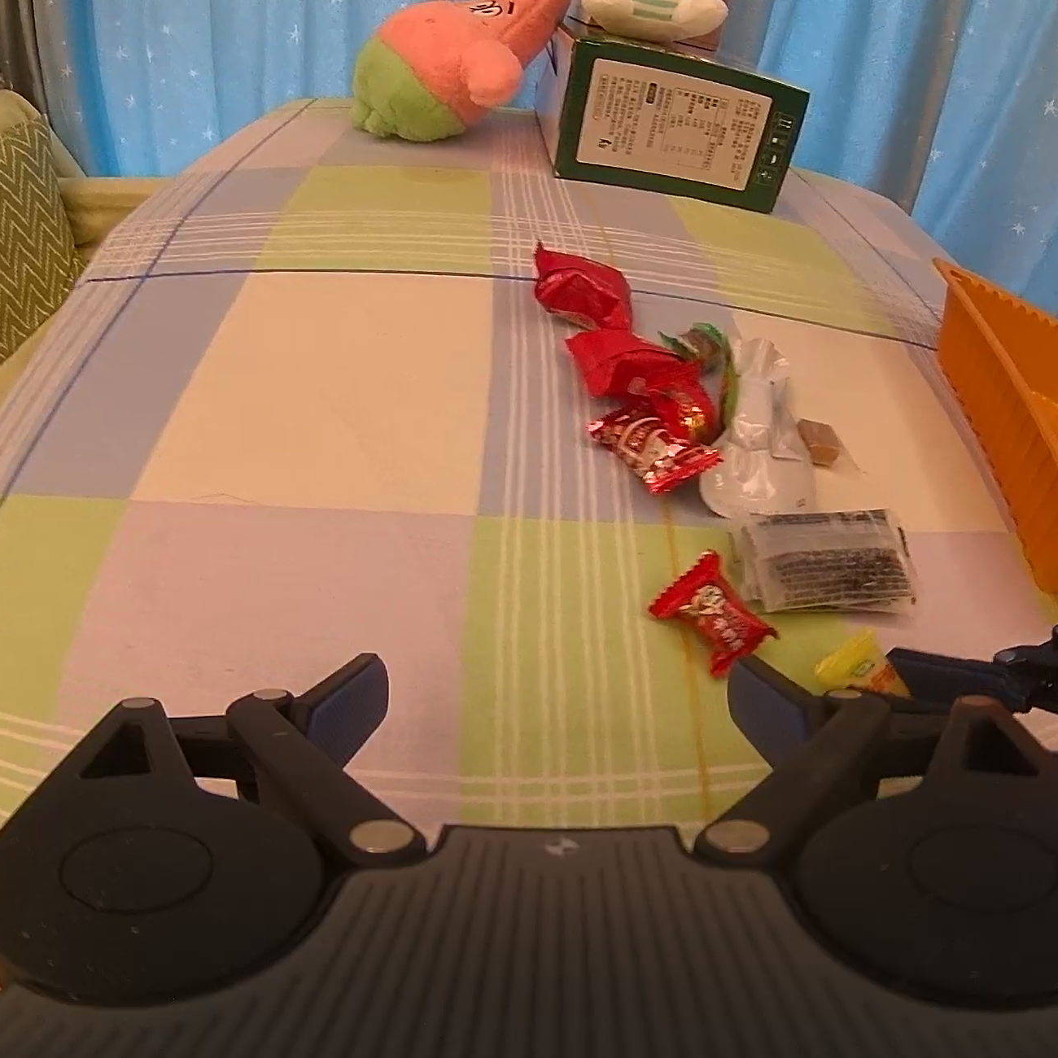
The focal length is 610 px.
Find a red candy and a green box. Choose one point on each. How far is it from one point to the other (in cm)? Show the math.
Red candy: at (587, 291), depth ≈ 29.6 cm
Green box: at (668, 119), depth ≈ 40.9 cm
Gap across the image ≈ 21.7 cm
Depth gap = 40.9 − 29.6 = 11.3 cm
Straight-line distance = √(gap across the image² + depth gap²) = √(21.7² + 11.3²) = 24.5 cm
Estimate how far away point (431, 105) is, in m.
0.423
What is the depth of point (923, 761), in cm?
7.9
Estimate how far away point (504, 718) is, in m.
0.182
